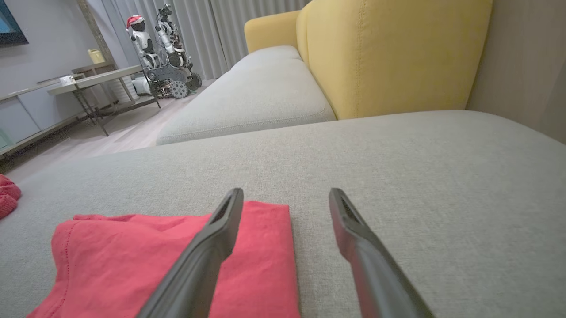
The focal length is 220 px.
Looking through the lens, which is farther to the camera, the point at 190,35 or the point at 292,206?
the point at 190,35

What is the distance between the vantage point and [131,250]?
0.553ft

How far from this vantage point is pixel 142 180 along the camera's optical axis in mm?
339

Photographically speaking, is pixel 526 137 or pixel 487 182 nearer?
pixel 487 182

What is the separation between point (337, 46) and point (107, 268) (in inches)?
26.10

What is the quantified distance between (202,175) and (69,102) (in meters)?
2.73

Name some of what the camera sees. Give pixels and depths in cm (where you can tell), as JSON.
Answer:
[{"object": "folded red garment", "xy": [132, 260], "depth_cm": 16.4}, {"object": "crumpled red cloth", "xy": [6, 194]}]

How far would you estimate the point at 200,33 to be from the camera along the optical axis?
10.297ft

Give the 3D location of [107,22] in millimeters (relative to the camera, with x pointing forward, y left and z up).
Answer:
(2921, 2485, 2188)

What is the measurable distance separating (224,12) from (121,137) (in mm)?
2387

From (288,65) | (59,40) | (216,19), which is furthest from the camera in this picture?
(216,19)

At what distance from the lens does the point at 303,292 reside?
17.0 cm

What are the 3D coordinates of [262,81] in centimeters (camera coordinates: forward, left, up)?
(89.4, 8.8, 39.3)

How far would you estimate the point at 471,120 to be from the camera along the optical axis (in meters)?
0.37

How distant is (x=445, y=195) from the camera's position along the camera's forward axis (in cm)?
22.6

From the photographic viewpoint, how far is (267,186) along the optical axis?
27.6 cm

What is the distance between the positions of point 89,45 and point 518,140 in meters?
4.00

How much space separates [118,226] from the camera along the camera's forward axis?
189 mm
